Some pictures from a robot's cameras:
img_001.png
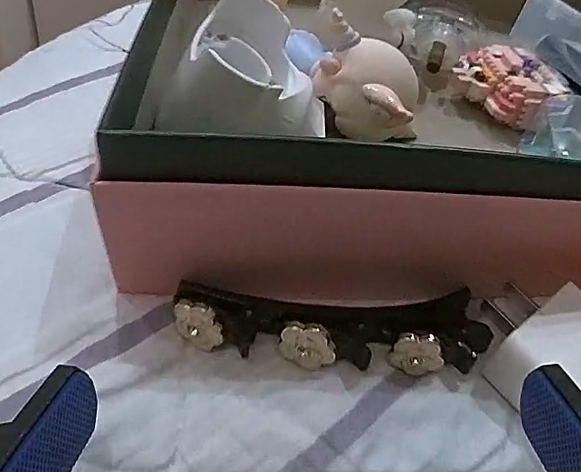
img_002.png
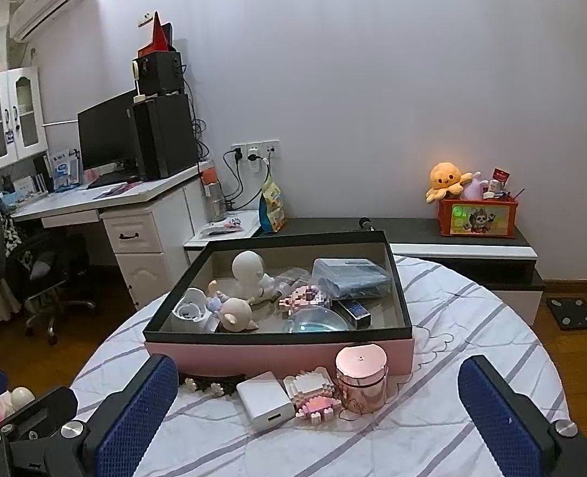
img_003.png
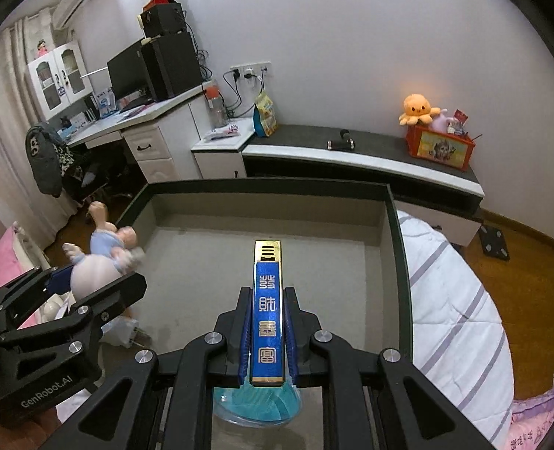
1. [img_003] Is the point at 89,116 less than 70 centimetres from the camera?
No.
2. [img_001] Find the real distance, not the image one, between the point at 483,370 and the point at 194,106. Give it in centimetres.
Roughly 12 centimetres in a straight line.
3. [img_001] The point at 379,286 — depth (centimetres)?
15 centimetres or so.
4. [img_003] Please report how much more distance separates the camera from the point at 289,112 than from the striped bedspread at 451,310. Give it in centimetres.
It's 104 centimetres farther away.
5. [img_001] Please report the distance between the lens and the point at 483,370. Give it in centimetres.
14 centimetres or so.
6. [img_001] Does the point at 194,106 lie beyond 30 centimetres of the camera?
No.
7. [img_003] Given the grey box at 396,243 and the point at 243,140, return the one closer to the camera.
The closer one is the grey box at 396,243.
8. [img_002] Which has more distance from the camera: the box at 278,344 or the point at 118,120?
The point at 118,120 is further away.
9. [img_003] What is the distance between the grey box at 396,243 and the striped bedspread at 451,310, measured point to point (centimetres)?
It comes to 9 centimetres.
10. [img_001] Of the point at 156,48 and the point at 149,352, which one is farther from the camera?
The point at 156,48 is farther.
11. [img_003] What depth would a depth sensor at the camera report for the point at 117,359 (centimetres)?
I'd say 15 centimetres.
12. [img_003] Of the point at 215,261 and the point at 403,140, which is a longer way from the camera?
I'd go with the point at 403,140.
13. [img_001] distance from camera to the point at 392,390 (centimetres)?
It's 14 centimetres away.
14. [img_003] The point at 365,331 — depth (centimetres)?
16 centimetres.
